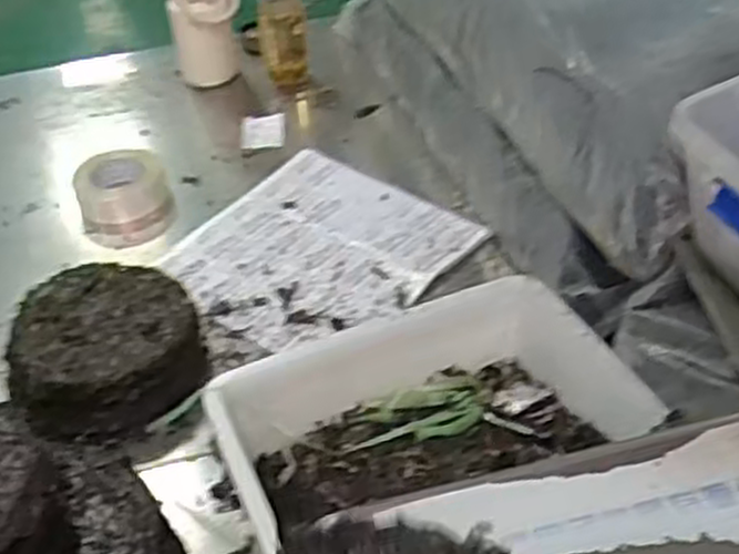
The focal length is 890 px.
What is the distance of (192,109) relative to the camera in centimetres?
143.4

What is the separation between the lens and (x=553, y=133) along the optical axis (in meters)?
0.959

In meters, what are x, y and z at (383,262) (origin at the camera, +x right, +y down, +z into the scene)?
(0.017, -0.019, 1.118)

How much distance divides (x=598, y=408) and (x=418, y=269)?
32.1 cm

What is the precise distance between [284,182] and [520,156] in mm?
353

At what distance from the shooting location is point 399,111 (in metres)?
1.431

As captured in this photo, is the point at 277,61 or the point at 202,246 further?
the point at 277,61

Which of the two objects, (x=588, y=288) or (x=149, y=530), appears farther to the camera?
(x=588, y=288)

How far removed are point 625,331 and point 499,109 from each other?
35.8 cm

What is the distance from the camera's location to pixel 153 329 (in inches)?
37.94

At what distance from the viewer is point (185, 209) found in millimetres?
1228

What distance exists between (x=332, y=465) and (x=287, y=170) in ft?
1.835

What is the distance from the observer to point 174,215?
1219 mm

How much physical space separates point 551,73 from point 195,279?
494 mm

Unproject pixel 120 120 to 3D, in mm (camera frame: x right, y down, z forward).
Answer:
(-408, -257, 1426)

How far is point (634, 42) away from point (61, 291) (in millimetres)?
676

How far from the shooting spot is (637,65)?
90.5 cm

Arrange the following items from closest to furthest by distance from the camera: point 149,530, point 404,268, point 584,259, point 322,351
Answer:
point 149,530 → point 322,351 → point 584,259 → point 404,268

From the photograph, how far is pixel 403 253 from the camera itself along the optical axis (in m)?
1.127

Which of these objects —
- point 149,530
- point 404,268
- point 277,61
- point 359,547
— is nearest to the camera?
point 359,547

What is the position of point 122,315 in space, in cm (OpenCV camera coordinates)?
(-27.7, 4.3, 97.6)

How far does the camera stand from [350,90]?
1627 millimetres

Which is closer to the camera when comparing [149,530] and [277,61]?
[149,530]
